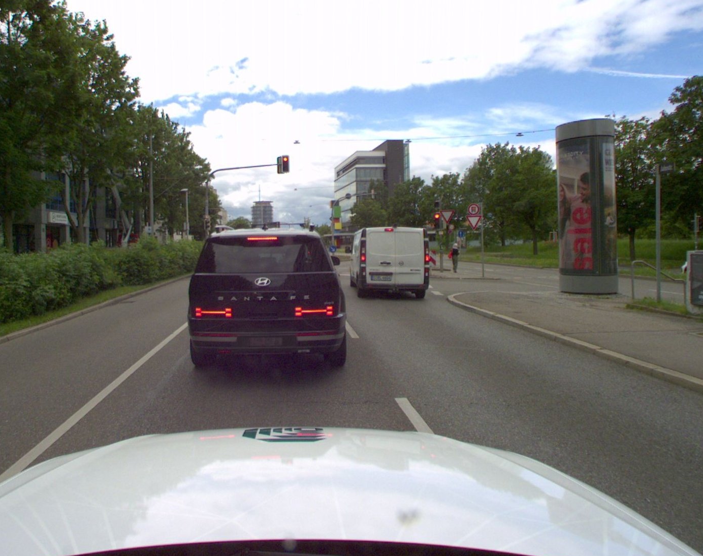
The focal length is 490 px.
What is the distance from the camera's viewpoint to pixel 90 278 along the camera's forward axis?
40.6 feet

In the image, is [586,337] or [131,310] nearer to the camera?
[586,337]

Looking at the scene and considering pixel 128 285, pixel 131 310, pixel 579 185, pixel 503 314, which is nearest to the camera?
pixel 503 314

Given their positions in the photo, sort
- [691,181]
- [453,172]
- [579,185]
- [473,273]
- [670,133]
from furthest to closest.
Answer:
1. [453,172]
2. [691,181]
3. [670,133]
4. [473,273]
5. [579,185]

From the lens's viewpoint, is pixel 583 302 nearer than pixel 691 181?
Yes

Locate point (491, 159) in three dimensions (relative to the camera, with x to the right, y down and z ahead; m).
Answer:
(17.88, -15.56, 67.76)

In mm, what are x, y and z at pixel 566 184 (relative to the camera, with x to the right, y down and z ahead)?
(5946, -2682, 14983)

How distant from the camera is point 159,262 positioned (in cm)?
1926

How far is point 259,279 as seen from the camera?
511cm

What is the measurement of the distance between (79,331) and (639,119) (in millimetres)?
40593

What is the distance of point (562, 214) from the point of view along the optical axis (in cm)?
1523

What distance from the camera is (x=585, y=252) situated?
1478 centimetres

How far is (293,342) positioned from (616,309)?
26.8 feet

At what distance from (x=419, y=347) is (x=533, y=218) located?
43632mm

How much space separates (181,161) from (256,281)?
4498cm

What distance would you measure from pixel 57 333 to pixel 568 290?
1340cm

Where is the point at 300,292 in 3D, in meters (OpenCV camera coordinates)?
(-0.58, 0.14, 5.29)

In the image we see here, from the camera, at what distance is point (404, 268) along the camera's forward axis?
13.4 metres

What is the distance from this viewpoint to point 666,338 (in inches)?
308

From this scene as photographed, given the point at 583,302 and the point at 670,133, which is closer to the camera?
the point at 583,302

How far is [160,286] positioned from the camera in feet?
59.7

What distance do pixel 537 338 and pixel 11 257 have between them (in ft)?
34.0

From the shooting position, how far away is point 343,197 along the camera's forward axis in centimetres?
4816
